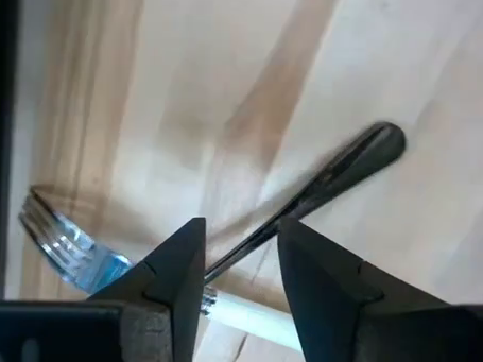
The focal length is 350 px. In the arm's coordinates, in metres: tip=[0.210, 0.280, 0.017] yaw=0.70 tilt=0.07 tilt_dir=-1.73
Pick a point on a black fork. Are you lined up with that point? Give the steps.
Black fork: pixel (320, 187)
Going straight down, the gripper lands at: (245, 200)
Offset right in the picture ~ 0.028 m
Offset up in the picture ~ 0.007 m
Picture right, in the arm's axes = (cos(yaw), sin(yaw)) = (cos(0.70), sin(0.70)) = (0.765, 0.644)
Picture up, in the arm's axes = (-sin(yaw), cos(yaw)) = (-0.644, 0.765)
Move = offset right * picture right + offset up * picture up = 0.028 * (0.765, 0.644) + 0.007 * (-0.644, 0.765) = (0.017, 0.023) m
Target = tip + move = (0.210, 0.280) + (0.017, 0.023) = (0.227, 0.303) m
Distance to move = sqrt(0.017**2 + 0.023**2) = 0.029 m
Lined up (within 0.02 m)? 0.029 >= 0.02, so no
